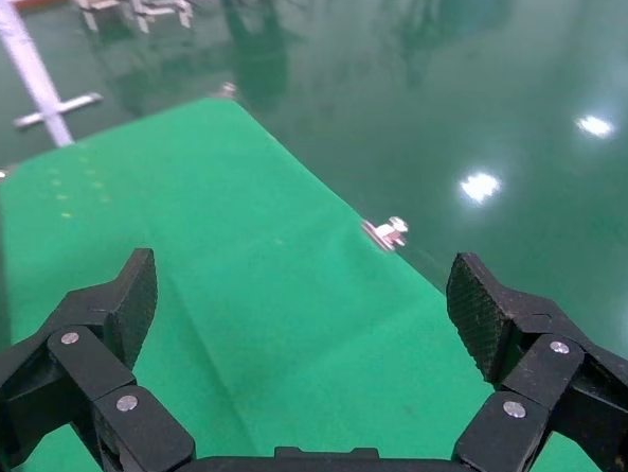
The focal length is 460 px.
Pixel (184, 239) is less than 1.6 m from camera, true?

Yep.

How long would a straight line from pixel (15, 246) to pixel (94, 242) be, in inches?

About 6.8 in.

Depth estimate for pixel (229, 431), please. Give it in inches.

About 22.3 in.

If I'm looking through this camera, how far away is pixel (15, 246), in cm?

About 85.8 cm.

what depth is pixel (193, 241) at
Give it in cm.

About 81.2 cm.

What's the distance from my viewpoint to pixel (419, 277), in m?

About 0.695 m.

